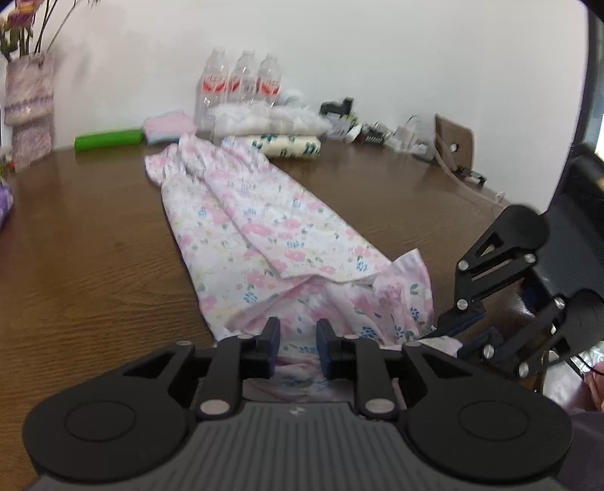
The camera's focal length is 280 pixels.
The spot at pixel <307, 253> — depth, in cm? 23.8 cm
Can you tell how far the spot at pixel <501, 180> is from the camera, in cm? 114.4 cm
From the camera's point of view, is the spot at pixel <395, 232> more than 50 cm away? No
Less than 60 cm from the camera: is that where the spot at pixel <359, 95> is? No
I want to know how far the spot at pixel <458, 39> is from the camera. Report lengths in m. 0.829 m
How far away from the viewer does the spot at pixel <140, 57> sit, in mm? 464 mm
